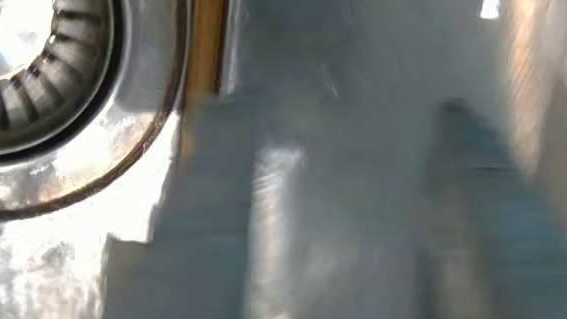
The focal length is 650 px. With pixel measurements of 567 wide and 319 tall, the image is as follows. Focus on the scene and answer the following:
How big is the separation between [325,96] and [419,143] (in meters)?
0.033

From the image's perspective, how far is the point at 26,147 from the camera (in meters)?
0.184

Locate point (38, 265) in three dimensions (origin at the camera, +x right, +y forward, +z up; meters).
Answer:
(-0.075, 0.198, -0.033)

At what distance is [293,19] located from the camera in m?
0.177

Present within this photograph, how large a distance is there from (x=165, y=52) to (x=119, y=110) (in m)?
0.021

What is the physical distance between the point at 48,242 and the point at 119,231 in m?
0.021

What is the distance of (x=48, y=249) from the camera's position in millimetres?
196

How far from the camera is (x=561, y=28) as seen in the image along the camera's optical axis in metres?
0.179

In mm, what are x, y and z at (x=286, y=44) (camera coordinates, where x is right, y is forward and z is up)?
(1, 179, 32)

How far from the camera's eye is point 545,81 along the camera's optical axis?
18.6 centimetres

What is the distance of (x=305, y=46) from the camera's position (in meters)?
0.180

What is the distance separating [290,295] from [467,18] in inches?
3.98

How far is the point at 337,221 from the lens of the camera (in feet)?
0.663

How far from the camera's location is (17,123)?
0.182 meters

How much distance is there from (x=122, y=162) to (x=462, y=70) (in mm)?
101

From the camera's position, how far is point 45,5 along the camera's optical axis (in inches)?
6.76

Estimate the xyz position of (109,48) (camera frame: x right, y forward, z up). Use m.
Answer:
(-0.048, 0.176, 0.030)
